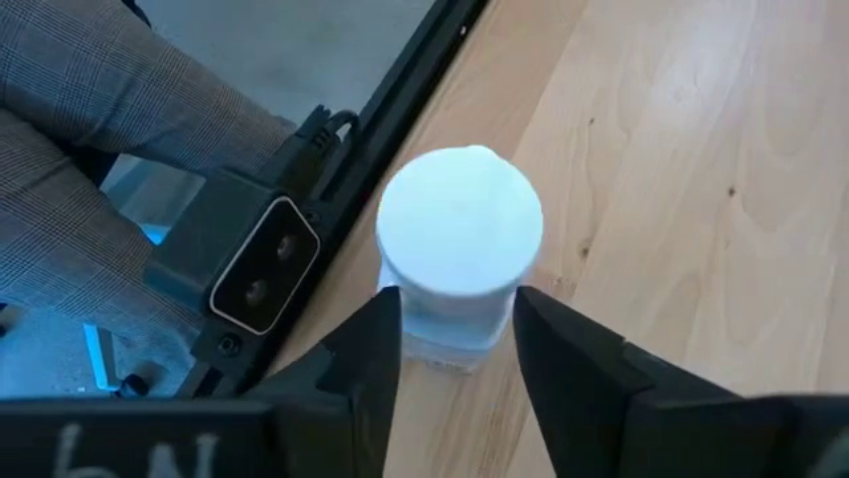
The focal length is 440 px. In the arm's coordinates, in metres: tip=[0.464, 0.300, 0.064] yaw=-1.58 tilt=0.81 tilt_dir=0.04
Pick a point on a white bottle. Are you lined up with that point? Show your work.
White bottle: at (459, 252)
Spot straight below the gripper: (464, 312)
Offset right in the picture ≈ -0.001 m
Offset up in the picture ≈ 0.011 m
Picture right, in the arm's axes = (cos(yaw), sin(yaw)) = (cos(-1.58), sin(-1.58)) = (-0.009, -1.000)
Picture up, in the arm's axes = (-sin(yaw), cos(yaw)) = (1.000, -0.009)
Move = offset right · picture right + offset up · picture up = -0.001 · (-0.009, -1.000) + 0.011 · (1.000, -0.009) = (0.011, 0.001) m
Target = tip + move = (0.464, 0.300) + (0.011, 0.001) = (0.475, 0.301) m
Length of the move = √(0.011² + 0.001²) = 0.011 m
Lined up (within 0.02 m)? 0.011 < 0.02, so yes
